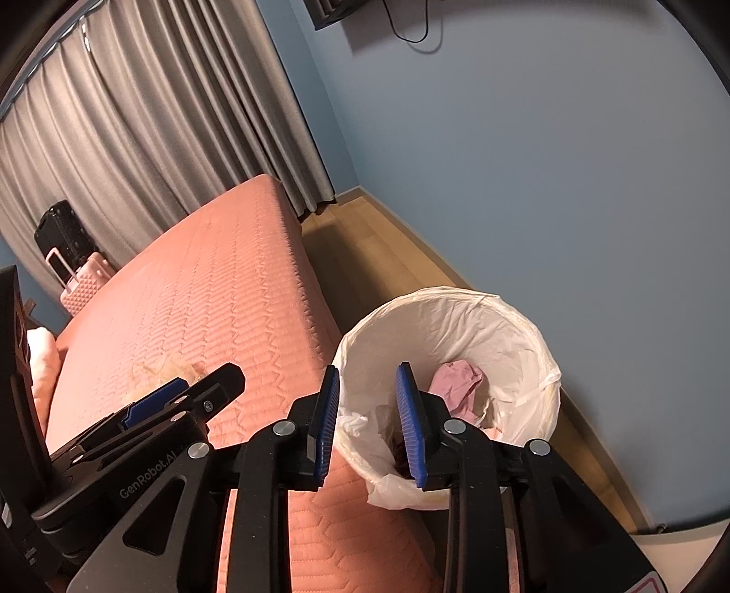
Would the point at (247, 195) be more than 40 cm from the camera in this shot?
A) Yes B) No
A

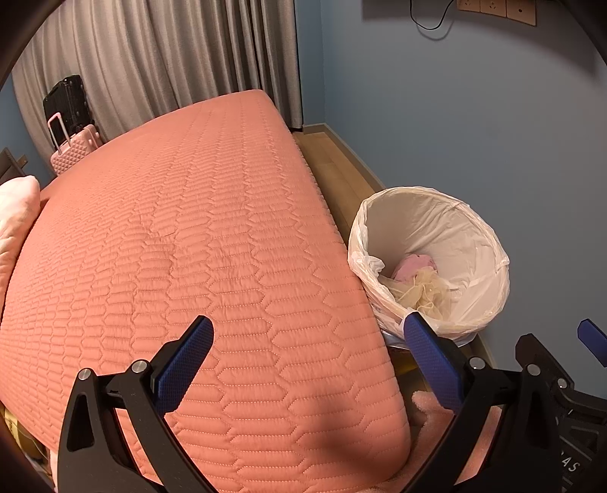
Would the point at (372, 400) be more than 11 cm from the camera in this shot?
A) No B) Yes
B

